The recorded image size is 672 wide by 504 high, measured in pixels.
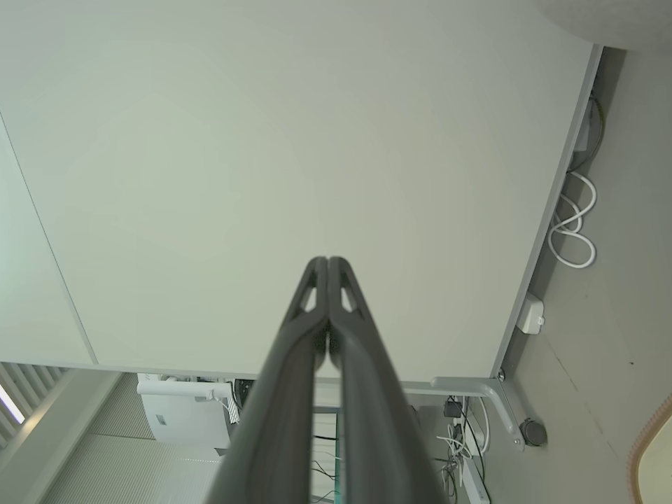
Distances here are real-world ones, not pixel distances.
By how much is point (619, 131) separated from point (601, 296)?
0.322m

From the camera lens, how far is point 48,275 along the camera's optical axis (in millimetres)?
865

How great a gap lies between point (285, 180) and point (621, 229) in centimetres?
65.9

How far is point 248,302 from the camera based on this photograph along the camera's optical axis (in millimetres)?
888

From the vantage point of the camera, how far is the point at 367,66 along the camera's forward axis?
620mm

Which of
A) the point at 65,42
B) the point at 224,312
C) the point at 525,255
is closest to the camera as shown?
the point at 65,42

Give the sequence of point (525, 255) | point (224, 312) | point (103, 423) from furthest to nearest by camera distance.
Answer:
point (103, 423) → point (224, 312) → point (525, 255)

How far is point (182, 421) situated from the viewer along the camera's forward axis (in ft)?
4.360

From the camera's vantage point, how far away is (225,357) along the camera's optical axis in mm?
988

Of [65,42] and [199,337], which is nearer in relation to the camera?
[65,42]

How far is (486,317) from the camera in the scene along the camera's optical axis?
903 mm

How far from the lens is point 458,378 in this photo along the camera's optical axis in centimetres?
101.8

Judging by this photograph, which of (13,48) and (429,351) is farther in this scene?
(429,351)

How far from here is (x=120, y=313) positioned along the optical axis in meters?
0.915

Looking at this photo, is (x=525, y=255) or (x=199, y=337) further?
(x=199, y=337)

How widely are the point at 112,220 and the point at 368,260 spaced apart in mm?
605

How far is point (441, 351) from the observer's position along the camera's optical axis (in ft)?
3.163

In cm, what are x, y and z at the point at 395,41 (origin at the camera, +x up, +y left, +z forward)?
(37.3, -10.4, 60.0)

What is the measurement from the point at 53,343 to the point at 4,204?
0.451 metres

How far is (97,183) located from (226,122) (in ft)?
1.093

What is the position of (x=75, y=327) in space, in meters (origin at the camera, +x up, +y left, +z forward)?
(-0.218, 0.747, 0.951)

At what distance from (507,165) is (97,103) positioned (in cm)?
83.3

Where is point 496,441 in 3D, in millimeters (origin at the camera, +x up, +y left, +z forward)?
(-631, -533, 1133)
